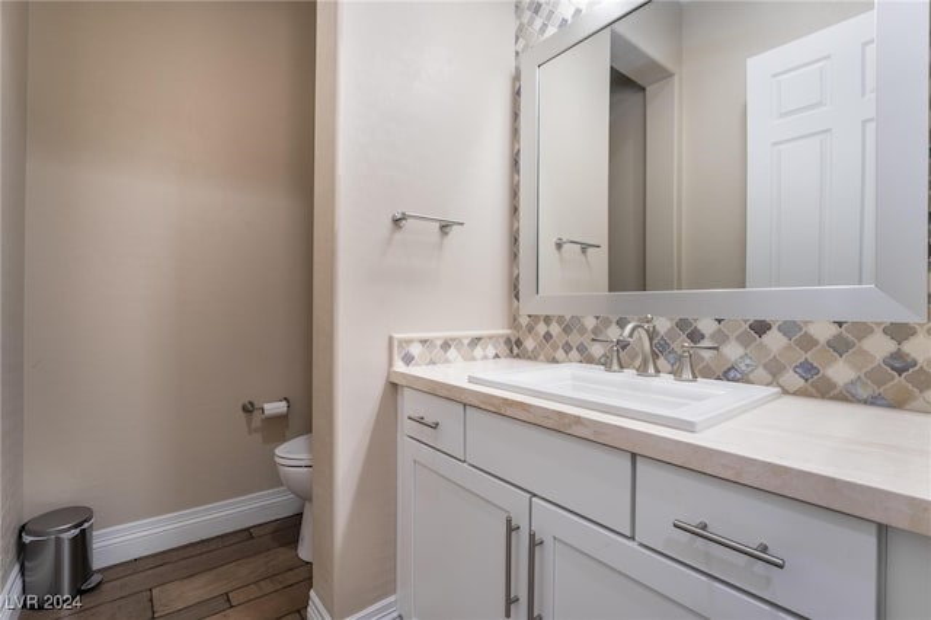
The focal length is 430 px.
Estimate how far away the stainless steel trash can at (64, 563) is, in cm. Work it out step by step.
Edges: (61, 506), (60, 606)
Real span ≈ 34.5 cm
Span in the image = √((61 - 60)² + (606 - 506)²) = 100 px
Distance = focal length × real span / span in the image = 430 × 34.5 / 100 = 148.3 cm
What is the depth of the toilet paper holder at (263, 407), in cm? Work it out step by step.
Edges: (241, 410), (290, 405)
Real span ≈ 23.1 cm
Span in the image = √((290 - 241)² + (410 - 405)²) = 49 px
Distance = focal length × real span / span in the image = 430 × 23.1 / 49 = 202.7 cm
